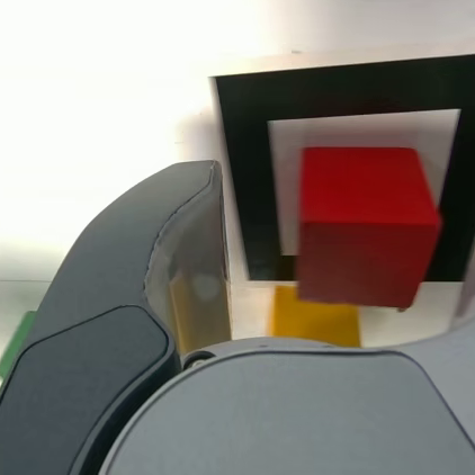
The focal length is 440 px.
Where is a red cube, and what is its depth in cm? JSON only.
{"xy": [370, 221], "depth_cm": 13.1}
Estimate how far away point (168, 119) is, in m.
0.16
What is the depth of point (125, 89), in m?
0.15
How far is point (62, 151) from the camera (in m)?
0.18
